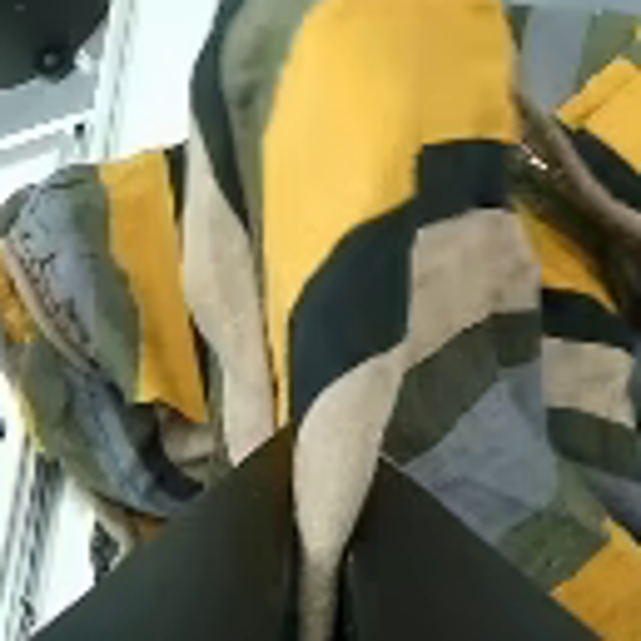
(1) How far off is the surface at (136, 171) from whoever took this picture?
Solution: about 47.7 cm
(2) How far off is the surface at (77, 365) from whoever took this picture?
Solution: about 42.1 cm
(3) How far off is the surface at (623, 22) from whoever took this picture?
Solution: about 39.7 cm
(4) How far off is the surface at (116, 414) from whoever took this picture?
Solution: about 40.5 cm
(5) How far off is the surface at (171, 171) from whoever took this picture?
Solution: about 47.7 cm
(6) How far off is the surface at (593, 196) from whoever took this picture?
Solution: about 31.1 cm
